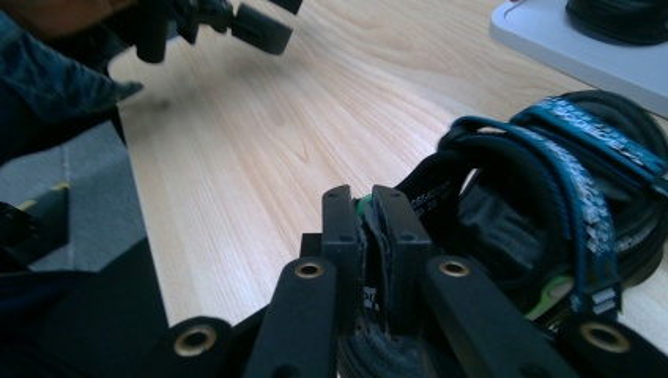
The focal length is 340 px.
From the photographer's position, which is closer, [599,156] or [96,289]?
[599,156]

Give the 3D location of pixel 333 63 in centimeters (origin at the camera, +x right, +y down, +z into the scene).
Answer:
(0.1, -11.3, 30.5)

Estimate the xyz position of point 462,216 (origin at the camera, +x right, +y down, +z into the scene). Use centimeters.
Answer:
(6.4, 1.3, 16.8)

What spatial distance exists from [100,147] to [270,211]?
5.616ft

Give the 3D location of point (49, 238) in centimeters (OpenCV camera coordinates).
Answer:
(-109.8, 18.9, 131.6)

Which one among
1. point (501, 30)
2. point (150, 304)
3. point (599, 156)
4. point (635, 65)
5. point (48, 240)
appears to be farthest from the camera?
point (48, 240)

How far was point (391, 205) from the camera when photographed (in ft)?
0.310

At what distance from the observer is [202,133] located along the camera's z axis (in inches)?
11.56

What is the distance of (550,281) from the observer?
11.1 centimetres

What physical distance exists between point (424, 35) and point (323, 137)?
0.135 meters

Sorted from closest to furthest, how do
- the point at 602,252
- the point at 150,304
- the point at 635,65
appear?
the point at 602,252 → the point at 635,65 → the point at 150,304

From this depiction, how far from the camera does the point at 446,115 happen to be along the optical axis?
238mm

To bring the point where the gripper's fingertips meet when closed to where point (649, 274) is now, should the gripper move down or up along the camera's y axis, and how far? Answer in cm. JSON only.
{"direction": "down", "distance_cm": 2.8}

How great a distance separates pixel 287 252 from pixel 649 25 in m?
0.265

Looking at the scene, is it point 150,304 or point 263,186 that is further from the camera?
point 150,304

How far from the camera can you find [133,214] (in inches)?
50.26

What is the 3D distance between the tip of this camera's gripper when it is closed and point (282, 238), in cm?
11.2

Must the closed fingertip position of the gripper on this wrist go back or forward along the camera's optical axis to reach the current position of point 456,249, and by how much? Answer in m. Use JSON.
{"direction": "forward", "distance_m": 0.052}

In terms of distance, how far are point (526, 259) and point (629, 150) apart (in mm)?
55

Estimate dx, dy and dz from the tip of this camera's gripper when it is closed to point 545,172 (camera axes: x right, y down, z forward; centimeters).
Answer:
(6.8, -1.5, 1.0)

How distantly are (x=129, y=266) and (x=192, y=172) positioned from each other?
14.1 cm

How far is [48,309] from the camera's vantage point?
12.27 inches

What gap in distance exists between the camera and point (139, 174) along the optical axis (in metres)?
0.283

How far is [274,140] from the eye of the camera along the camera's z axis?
0.266 m

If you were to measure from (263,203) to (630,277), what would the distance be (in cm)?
19.6

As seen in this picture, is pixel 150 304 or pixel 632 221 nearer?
pixel 632 221

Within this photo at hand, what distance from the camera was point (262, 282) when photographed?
0.201 metres
